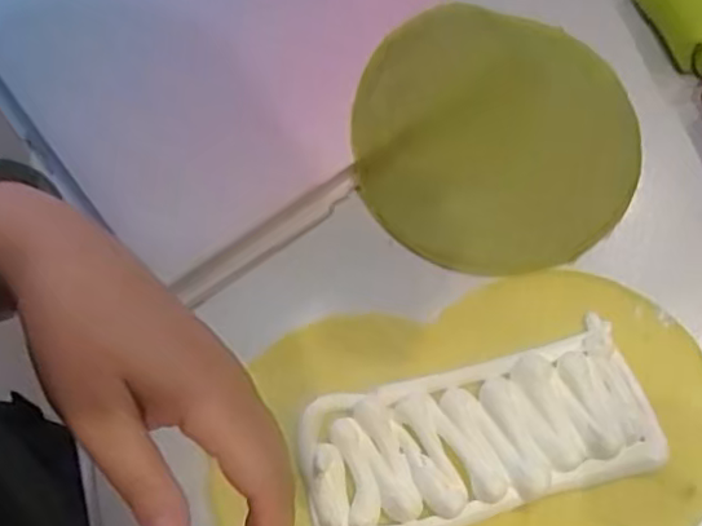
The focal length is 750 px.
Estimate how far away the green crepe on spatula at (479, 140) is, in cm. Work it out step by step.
Opposite edges: (351, 140), (641, 140)
True size ≈ 20.6 cm
Apparent size = 641 - 351 = 290 px
Depth = focal length * true size / apparent size = 750 * 20.6 / 290 = 53.3 cm
